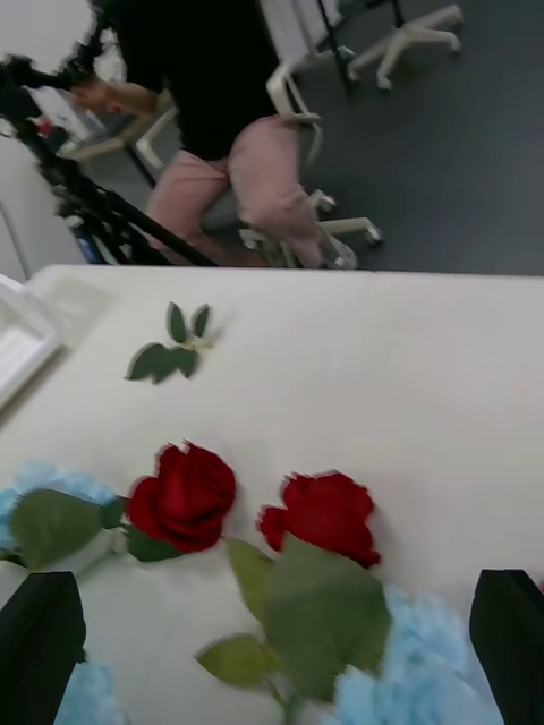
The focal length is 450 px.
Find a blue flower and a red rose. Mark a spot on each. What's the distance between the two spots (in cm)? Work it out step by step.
Blue flower: pixel (427, 663), depth: about 22.8 cm
Red rose: pixel (189, 500), depth: about 36.1 cm
Difference across the image: about 15.2 cm
Depth difference = 36.1 - 22.8 = 13.3 cm
Distance = sqrt(difference across the image^2 + depth difference^2) = sqrt(15.2^2 + 13.3^2) = 20.2 cm
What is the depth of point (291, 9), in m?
3.11
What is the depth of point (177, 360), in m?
0.57
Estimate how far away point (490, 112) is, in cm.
195.3
